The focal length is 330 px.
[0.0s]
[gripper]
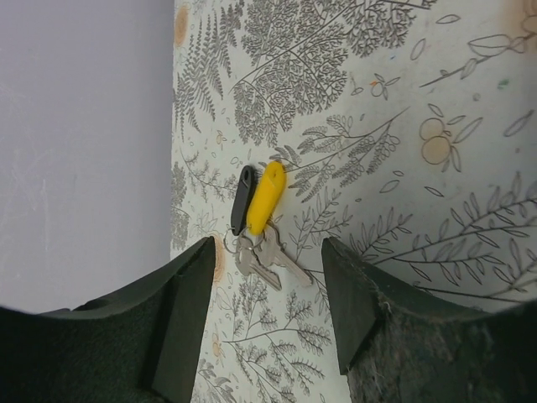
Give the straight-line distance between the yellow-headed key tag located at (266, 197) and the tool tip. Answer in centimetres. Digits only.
4.6
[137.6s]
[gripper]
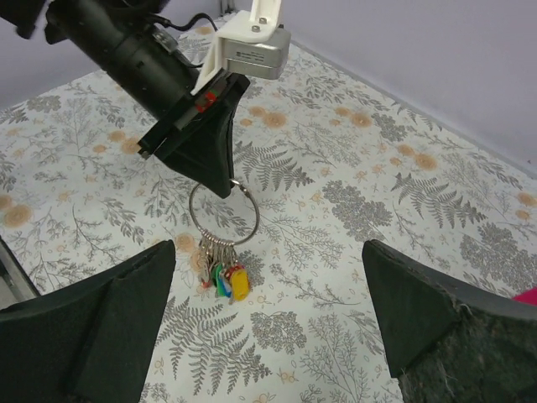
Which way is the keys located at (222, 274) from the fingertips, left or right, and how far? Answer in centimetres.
left: 6.0
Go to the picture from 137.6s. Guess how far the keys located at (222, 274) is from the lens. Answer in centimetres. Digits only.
40.6
